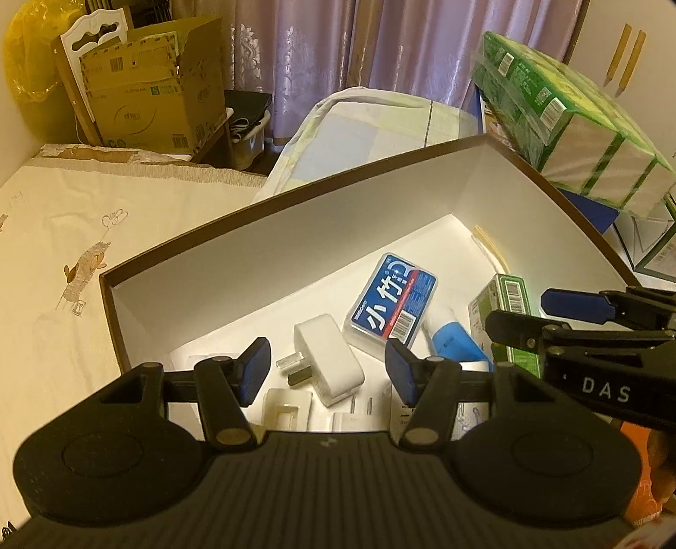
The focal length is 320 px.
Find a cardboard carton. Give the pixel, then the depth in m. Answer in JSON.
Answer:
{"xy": [164, 100], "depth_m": 0.710}

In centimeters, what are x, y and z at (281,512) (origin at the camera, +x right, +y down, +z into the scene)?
(-0.9, 3.9, 4.1)

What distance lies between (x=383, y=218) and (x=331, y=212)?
0.222ft

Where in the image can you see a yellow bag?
(30, 61)

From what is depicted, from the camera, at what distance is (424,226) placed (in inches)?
13.52

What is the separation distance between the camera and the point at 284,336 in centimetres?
25.9

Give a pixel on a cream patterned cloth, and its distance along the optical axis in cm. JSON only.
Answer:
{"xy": [56, 260], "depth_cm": 56.3}

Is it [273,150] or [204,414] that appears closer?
[204,414]

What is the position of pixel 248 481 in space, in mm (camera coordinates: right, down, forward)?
(-16, 37, 48)

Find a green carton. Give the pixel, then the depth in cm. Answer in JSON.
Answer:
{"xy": [515, 292], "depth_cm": 24.0}

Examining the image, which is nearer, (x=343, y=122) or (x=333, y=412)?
(x=333, y=412)

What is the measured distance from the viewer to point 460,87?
3.778 ft

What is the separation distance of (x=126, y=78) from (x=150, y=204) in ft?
1.370

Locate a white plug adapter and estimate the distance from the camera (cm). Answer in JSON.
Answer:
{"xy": [328, 363], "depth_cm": 20.2}

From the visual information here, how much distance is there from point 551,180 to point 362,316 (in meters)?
0.252

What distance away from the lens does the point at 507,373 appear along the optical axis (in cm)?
8.6

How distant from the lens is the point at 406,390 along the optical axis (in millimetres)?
111

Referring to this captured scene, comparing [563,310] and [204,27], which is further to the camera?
[204,27]

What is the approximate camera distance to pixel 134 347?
146 millimetres

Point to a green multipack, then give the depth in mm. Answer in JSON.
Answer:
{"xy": [578, 134], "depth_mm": 224}

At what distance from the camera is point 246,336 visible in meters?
0.253

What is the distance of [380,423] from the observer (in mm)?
219

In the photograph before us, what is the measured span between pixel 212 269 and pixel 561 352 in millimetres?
194
